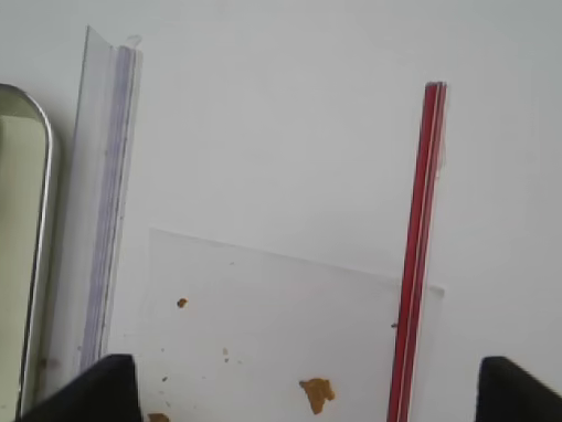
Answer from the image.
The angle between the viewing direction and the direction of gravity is 9 deg.
